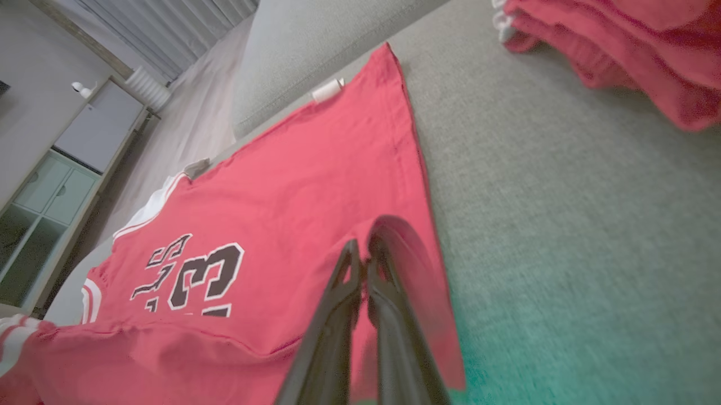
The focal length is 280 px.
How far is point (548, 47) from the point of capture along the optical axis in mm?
159

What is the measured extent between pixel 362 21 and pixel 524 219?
0.424m

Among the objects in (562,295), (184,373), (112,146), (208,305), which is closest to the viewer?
(562,295)

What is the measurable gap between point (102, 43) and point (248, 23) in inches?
58.81

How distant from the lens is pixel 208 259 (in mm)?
215

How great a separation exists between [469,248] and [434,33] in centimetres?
21.1

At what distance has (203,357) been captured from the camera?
158 mm

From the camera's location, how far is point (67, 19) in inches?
85.48

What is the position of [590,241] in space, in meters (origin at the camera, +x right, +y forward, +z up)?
(0.089, 0.106, -0.007)

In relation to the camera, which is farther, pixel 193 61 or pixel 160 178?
pixel 193 61

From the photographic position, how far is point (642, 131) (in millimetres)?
113

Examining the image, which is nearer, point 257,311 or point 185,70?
point 257,311

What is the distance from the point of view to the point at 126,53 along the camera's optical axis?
9.551ft

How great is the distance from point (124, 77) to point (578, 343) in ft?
12.281

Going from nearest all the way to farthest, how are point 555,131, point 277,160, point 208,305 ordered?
point 555,131 → point 208,305 → point 277,160

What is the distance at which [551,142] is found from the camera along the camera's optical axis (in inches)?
5.16

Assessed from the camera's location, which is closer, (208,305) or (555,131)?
(555,131)

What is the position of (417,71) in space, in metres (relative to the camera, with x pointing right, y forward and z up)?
(0.044, 0.213, 0.119)

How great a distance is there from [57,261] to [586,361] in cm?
236.5

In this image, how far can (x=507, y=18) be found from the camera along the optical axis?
0.522 ft

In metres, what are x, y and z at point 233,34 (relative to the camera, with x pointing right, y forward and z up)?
(-1.329, 2.830, 1.988)

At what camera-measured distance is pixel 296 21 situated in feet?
1.660

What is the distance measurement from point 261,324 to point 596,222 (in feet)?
0.556
